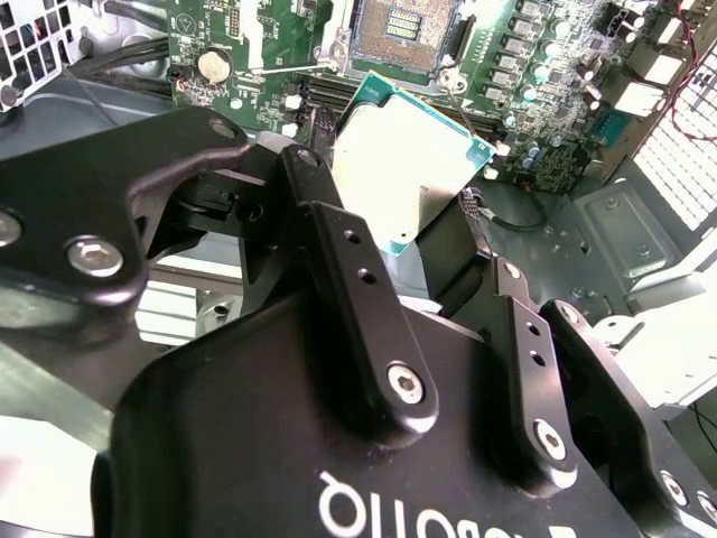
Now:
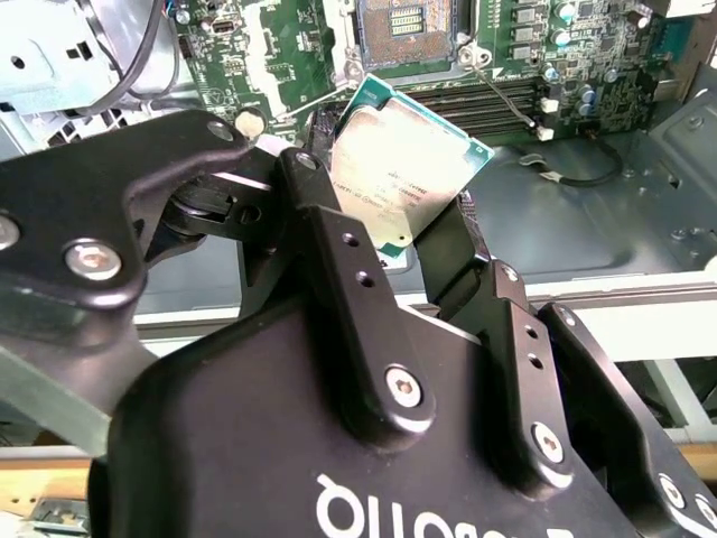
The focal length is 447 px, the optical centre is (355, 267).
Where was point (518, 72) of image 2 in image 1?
[484, 109]
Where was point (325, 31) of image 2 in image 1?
[323, 4]
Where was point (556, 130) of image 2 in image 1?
[499, 173]
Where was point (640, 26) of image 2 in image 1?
[591, 107]
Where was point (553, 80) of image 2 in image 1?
[511, 127]
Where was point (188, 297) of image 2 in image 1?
hidden
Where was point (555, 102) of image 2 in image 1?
[507, 148]
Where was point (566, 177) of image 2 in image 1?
[498, 217]
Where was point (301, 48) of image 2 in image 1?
[294, 10]
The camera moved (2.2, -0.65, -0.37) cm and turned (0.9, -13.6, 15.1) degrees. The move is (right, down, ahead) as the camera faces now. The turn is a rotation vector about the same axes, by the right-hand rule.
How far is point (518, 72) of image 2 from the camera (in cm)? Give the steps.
Same point in image 1: (484, 109)
Lens distortion: small
With the camera's turn undone = (484, 109) rotated by (-0.9, 13.6, -15.1) degrees = (556, 58)
Disparity in x = 556 − 518 = 38 px
Pixels from centre = 556 − 355 = 201 px
Depth = (focal length × move right − pixels from centre × move ahead) ÷ disparity = (447 × 2.2 − 201 × (-0.37)) ÷ 38 = (983.4 − (-74.37)) ÷ 38 = 1057.77 ÷ 38 = 27.8 cm
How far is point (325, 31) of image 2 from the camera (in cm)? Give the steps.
Same point in image 1: (323, 4)
Lens distortion: small
With the camera's turn undone = (323, 4) rotated by (-0.9, 13.6, -15.1) degrees = (362, 18)
Disparity in x = 362 − 325 = 37 px
Pixels from centre = 362 − 355 = 7 px
Depth = (focal length × move right − pixels from centre × move ahead) ÷ disparity = (447 × 2.2 − 7 × (-0.37)) ÷ 37 = (983.4 − (-2.59)) ÷ 37 = 985.99 ÷ 37 = 26.6 cm
